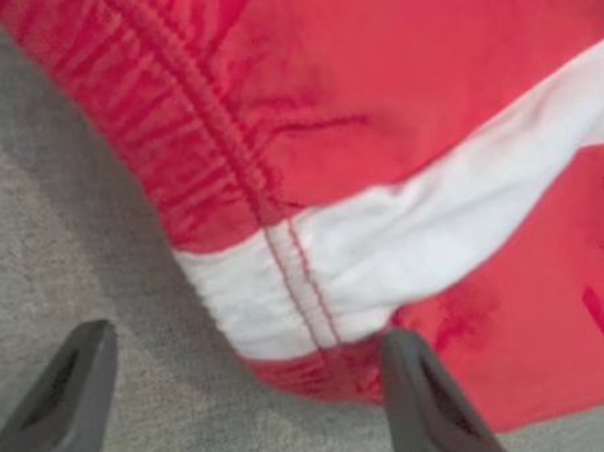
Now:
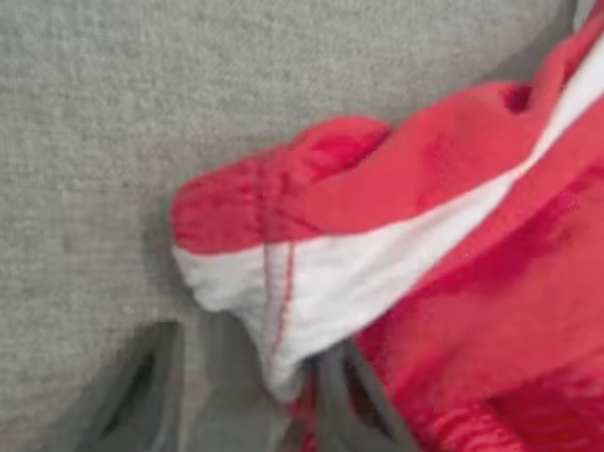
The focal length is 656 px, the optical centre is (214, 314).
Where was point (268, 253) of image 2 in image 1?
moved
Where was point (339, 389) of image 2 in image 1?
on the gripper
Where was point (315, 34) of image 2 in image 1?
out of view
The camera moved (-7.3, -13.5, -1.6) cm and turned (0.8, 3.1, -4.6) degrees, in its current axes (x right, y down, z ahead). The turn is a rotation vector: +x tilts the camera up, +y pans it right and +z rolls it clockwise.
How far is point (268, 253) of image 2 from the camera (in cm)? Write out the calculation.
Same point in image 1: it moved, so can't triangulate
Depth by eye ≈ 9.2 cm
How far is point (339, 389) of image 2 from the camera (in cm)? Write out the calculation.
Same point in image 1: it moves with the camera, so can't triangulate
Depth by eye ≈ 8.9 cm
